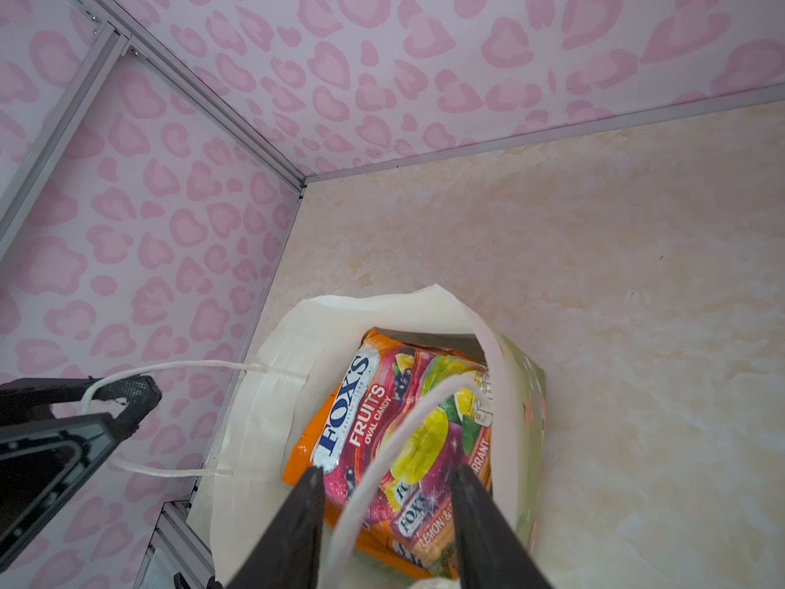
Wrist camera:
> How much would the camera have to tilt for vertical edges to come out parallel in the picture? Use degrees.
51 degrees
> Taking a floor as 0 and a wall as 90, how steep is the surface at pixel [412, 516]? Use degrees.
2 degrees
